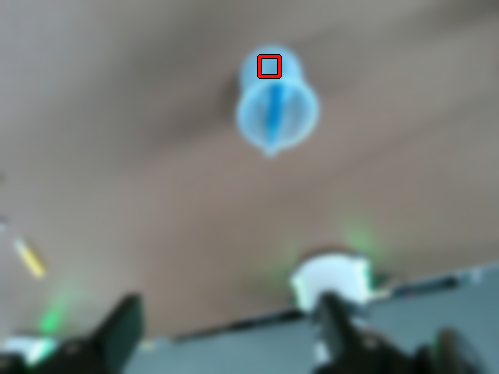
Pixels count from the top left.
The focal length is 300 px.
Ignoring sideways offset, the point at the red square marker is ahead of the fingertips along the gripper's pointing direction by 21.2 centimetres.
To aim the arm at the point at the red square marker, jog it 3.4 centimetres right and 18.0 centimetres up.
